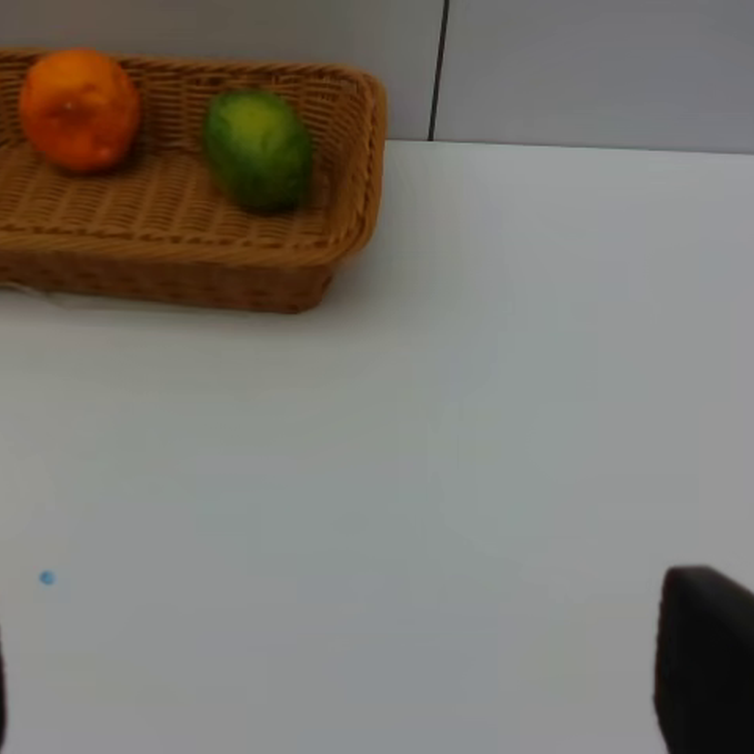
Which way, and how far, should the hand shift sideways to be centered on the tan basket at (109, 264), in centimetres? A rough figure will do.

10 cm left

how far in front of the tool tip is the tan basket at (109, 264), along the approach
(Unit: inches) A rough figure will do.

Roughly 16 in

